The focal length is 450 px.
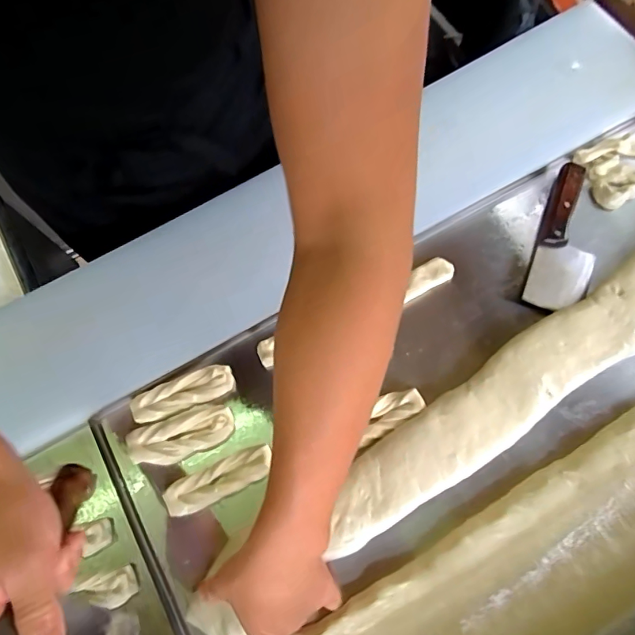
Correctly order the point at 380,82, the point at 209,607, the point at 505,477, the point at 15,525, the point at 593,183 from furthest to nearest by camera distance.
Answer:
the point at 593,183, the point at 505,477, the point at 209,607, the point at 15,525, the point at 380,82

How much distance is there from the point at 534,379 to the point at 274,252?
0.375 meters

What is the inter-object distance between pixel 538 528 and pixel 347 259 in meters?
0.342

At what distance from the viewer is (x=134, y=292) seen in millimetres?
648

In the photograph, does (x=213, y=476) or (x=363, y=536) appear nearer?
(x=363, y=536)

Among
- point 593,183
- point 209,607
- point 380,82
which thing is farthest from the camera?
point 593,183

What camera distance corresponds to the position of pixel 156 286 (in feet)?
2.150

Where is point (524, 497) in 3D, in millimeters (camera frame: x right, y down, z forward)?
(206, 180, 431)

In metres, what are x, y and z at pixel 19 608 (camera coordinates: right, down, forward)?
(-0.185, 0.181, 0.265)

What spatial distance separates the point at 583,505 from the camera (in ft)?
1.366

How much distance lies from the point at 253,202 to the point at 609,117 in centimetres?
52.6

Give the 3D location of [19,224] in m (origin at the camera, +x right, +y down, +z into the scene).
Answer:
(-0.807, -0.244, 1.254)

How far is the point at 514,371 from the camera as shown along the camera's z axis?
1.554ft

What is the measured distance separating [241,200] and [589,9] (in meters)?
0.597

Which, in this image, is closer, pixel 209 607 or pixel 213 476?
pixel 209 607

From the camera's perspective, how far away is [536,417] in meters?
0.459

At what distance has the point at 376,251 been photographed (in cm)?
25.3

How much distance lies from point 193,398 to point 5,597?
26.0cm

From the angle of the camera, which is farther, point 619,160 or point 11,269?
point 11,269

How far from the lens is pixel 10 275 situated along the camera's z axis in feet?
3.531

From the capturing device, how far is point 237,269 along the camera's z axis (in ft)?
2.174

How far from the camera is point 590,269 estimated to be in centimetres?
55.6

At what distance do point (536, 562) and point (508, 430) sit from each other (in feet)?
0.407
